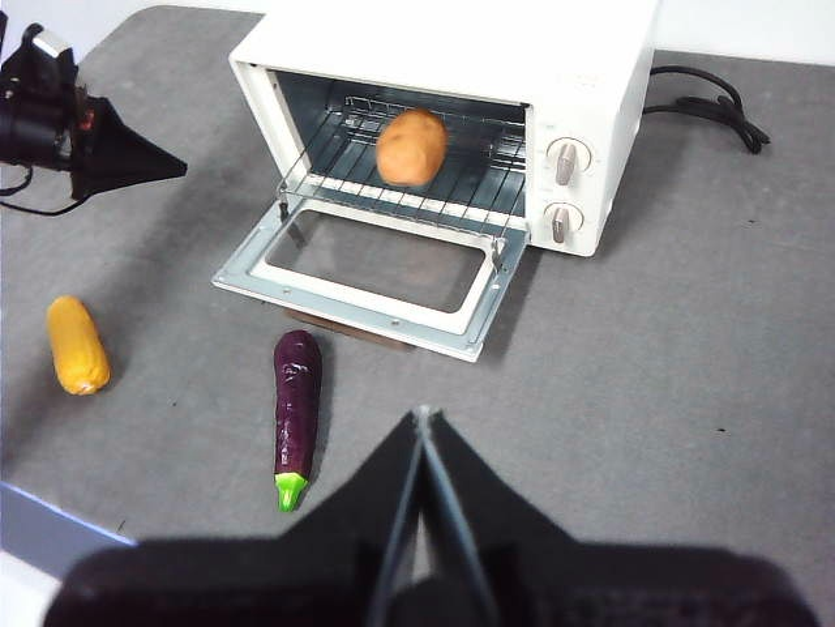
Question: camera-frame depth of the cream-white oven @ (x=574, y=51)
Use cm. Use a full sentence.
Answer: Along the camera's viewing axis, the cream-white oven @ (x=574, y=51) is 49.2 centimeters out.

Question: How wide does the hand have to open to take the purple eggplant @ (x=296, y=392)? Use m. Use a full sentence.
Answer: For the purple eggplant @ (x=296, y=392), the width is 0.038 meters.

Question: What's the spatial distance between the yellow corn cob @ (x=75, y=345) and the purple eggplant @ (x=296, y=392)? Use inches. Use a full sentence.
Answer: The direct distance between the yellow corn cob @ (x=75, y=345) and the purple eggplant @ (x=296, y=392) works out to 9.7 inches.

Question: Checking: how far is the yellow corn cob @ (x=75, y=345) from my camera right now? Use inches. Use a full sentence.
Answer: In camera coordinates, the yellow corn cob @ (x=75, y=345) has a depth of 23.4 inches.

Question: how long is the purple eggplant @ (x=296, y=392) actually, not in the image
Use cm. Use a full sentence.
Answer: The longest visible dimension of the purple eggplant @ (x=296, y=392) is 16.2 centimeters.

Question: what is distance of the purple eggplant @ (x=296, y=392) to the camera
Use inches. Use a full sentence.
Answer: From where the picture was taken, the purple eggplant @ (x=296, y=392) is about 21.2 inches away.

